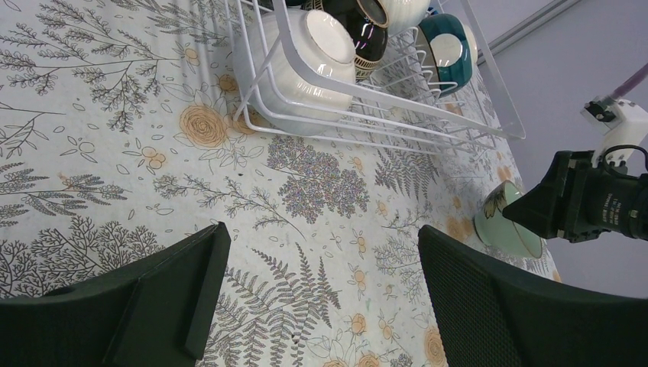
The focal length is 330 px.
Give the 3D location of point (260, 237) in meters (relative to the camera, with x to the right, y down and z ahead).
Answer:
(-0.053, 0.041, 0.268)

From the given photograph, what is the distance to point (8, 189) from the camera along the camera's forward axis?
17.9cm

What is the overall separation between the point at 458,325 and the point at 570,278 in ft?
2.68

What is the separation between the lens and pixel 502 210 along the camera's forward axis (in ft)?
1.44

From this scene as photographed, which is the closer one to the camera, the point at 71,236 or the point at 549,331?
the point at 549,331

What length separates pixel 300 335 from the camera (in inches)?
10.24

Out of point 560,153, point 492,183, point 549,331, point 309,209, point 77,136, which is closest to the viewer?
point 549,331

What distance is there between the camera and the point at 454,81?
43.9 centimetres

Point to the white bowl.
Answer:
(306, 53)

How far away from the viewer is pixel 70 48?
0.23 meters

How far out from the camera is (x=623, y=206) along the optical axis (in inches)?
12.41

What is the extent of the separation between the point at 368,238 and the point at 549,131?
0.66 m

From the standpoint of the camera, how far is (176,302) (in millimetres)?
97

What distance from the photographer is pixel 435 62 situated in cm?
42.4

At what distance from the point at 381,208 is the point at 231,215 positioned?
0.18 m

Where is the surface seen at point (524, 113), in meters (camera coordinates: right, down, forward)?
(0.492, -0.181, 0.805)

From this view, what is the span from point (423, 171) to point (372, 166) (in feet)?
0.37

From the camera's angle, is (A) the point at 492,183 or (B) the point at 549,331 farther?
(A) the point at 492,183

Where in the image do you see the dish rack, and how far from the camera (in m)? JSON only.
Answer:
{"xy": [397, 98], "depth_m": 0.258}
